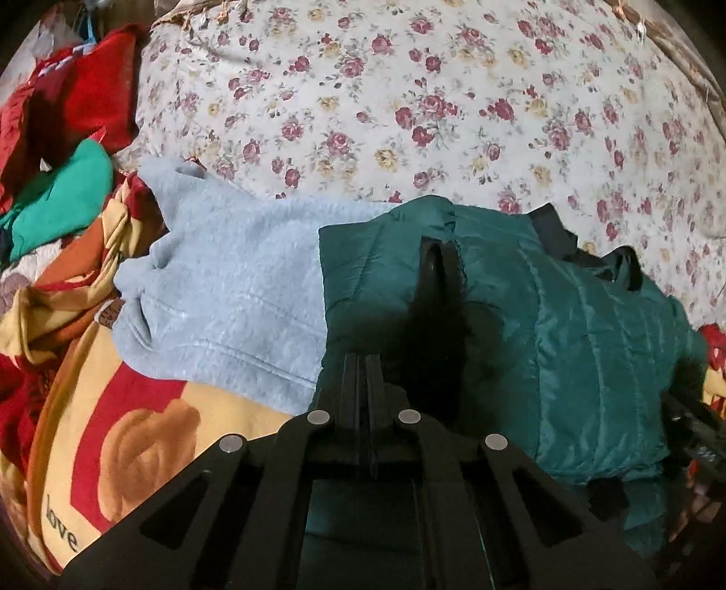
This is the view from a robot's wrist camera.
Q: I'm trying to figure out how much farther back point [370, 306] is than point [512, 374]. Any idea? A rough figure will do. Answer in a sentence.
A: Point [370, 306] is farther from the camera than point [512, 374] by 5 centimetres.
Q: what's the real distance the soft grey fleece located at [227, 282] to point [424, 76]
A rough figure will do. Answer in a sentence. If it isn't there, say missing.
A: The straight-line distance between the soft grey fleece located at [227, 282] and point [424, 76] is 30 centimetres.
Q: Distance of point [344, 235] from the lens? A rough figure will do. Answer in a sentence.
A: From the look of it, point [344, 235] is 20 centimetres from the camera.
